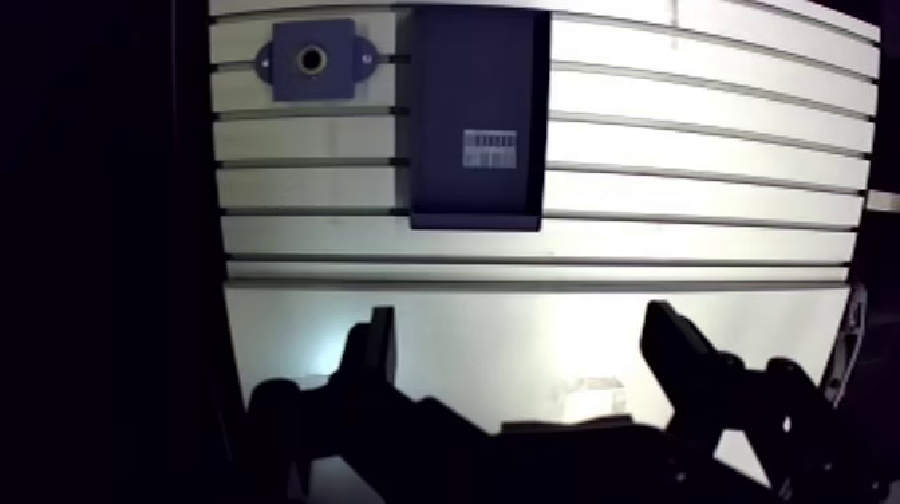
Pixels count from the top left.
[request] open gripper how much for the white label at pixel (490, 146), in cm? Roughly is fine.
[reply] Approx. 4 centimeters
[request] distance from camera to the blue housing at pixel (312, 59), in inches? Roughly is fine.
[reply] Approx. 17 inches
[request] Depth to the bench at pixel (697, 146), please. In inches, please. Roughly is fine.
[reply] Approx. 19 inches
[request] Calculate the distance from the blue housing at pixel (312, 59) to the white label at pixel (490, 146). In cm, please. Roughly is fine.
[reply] Approx. 19 centimeters
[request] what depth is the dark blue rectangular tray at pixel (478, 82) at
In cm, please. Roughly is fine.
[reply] Approx. 46 centimeters
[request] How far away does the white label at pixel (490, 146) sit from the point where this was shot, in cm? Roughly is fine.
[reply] Approx. 48 centimeters
